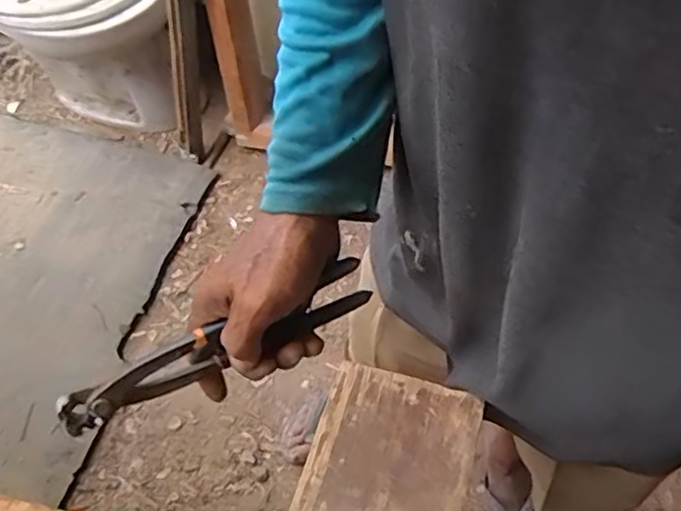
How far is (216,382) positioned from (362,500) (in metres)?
0.150

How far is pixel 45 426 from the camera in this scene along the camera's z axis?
1.290 metres

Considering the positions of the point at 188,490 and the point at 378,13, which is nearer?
the point at 378,13

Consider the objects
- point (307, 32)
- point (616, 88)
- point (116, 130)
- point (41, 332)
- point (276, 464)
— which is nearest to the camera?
point (616, 88)

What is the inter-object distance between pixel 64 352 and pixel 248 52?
2.602 ft

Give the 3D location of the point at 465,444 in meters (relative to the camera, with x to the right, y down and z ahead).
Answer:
(0.101, 0.152, 0.491)

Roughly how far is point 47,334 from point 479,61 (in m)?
1.367

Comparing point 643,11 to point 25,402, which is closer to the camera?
point 643,11

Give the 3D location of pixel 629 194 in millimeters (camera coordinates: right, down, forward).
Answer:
(116, -24, 245)

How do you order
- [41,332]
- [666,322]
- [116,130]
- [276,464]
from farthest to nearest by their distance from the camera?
1. [116,130]
2. [41,332]
3. [276,464]
4. [666,322]

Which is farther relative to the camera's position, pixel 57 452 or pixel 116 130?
pixel 116 130

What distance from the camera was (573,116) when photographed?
23.6 centimetres

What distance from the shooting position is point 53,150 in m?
1.675

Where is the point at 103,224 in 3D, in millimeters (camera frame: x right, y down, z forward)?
(-563, -73, 1516)

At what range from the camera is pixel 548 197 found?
278 millimetres

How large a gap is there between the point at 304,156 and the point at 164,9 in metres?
1.116

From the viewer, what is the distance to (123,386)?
41.4cm

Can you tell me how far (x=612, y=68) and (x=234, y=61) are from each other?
52.07 inches

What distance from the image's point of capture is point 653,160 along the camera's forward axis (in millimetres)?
225

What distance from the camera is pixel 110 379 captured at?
131.9 cm

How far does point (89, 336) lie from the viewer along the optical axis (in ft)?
4.523

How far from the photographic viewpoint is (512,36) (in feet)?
0.758
